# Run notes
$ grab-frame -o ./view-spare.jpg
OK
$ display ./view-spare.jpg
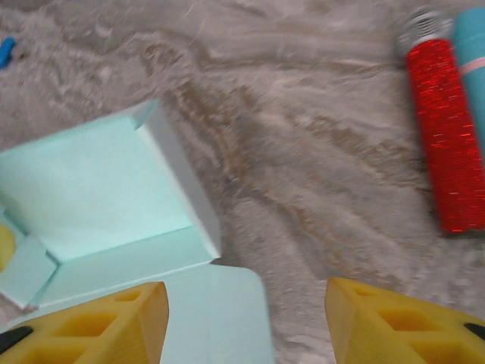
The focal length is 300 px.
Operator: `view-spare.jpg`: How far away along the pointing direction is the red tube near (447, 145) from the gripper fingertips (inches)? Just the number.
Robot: 6.8
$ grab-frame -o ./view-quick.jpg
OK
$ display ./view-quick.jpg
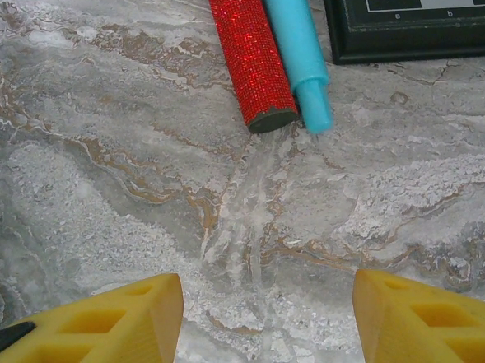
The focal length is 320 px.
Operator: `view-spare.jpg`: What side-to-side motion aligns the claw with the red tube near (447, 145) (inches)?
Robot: right: 6.9
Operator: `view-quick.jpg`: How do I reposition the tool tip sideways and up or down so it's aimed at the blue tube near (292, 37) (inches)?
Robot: right: 0.8, up: 2.2
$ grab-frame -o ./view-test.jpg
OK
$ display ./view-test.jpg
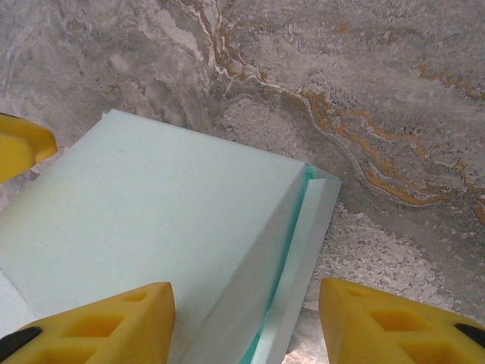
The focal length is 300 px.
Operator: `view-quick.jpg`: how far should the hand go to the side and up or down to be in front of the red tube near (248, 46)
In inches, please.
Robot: left: 0.5, up: 2.0
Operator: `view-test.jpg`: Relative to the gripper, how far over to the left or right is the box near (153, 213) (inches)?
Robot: left: 1.6
